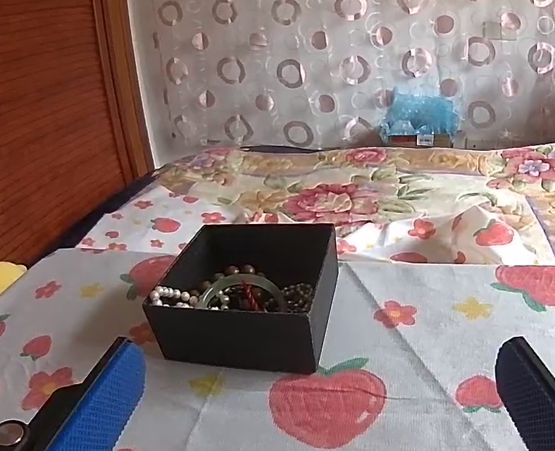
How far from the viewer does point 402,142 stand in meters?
1.891

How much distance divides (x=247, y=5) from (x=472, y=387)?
6.971ft

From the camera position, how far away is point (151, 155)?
98.08 inches

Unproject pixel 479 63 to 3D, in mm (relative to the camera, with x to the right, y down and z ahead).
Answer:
(950, -778, 1810)

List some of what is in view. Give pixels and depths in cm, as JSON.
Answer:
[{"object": "jewelry", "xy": [231, 294], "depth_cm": 37.0}]

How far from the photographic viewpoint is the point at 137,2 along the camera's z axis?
209.8cm

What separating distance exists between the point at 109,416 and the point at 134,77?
2468mm

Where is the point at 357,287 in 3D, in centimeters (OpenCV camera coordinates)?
(7.2, 5.6, 38.5)

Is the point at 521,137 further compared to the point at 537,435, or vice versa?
the point at 521,137

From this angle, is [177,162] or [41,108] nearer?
[41,108]

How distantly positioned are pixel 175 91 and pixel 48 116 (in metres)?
1.297

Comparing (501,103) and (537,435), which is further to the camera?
(501,103)

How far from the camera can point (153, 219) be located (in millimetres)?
1129

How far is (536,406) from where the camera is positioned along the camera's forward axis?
0.076m

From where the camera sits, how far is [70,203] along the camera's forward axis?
118.1 centimetres

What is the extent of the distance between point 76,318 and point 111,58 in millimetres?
1175

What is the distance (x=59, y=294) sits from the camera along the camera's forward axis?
17.33 inches

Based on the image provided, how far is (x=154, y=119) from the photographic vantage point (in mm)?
2401
